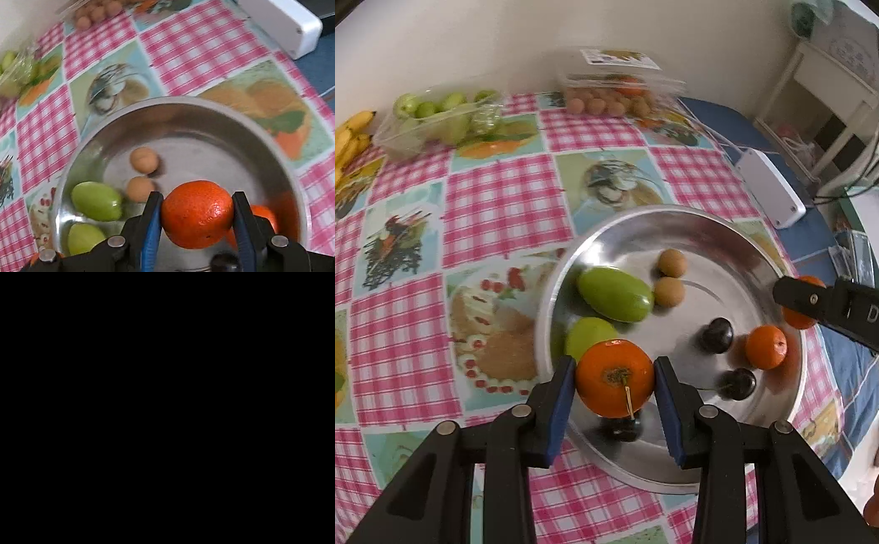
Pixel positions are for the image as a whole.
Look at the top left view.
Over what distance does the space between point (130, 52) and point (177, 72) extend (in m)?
0.08

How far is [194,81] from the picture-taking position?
0.24m

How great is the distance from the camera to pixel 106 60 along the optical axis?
29.2 centimetres

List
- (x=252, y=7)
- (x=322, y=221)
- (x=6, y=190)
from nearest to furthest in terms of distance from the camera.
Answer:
(x=322, y=221)
(x=252, y=7)
(x=6, y=190)

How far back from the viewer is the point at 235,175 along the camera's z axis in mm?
189

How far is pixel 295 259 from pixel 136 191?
0.506ft

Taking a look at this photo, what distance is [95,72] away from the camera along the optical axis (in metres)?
0.29

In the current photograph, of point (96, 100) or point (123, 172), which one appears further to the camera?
point (96, 100)

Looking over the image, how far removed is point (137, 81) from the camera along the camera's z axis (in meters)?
0.26

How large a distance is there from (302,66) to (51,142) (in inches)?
12.41

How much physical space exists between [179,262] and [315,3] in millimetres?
302

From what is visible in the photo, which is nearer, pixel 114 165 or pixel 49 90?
pixel 114 165

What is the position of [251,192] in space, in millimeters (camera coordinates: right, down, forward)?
(69, 48, 179)

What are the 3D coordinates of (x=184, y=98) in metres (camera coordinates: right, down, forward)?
(0.015, -0.032, 0.198)

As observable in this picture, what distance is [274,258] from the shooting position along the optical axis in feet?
0.21

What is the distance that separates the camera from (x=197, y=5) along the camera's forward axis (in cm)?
27.4

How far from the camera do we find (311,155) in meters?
0.17
